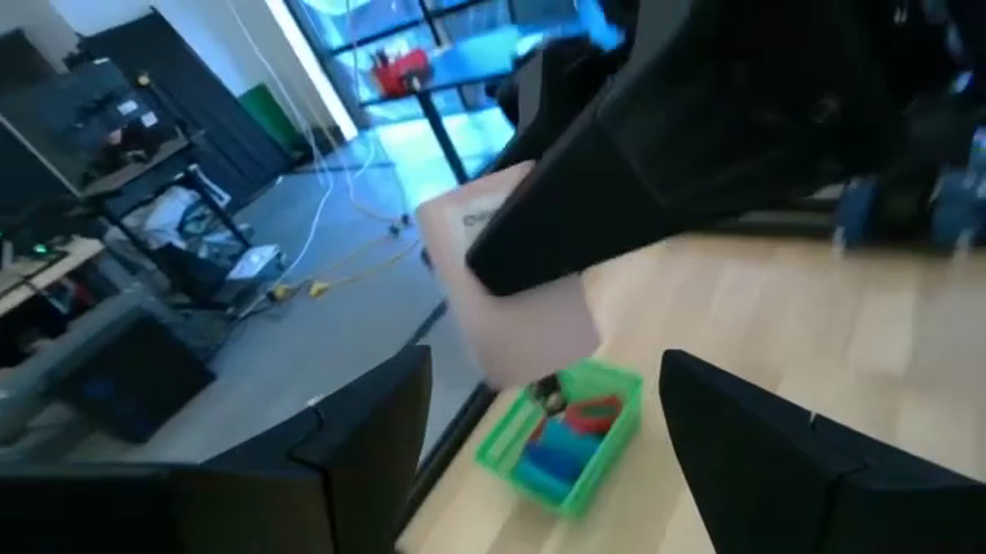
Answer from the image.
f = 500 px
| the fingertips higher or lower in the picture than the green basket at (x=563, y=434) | Higher. |
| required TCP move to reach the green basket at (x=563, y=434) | 2.1 inches right, then 9.9 inches down, then 12.3 inches forward. |
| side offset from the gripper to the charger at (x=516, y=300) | 0.2 inches left. |
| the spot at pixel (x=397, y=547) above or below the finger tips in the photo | Below. |
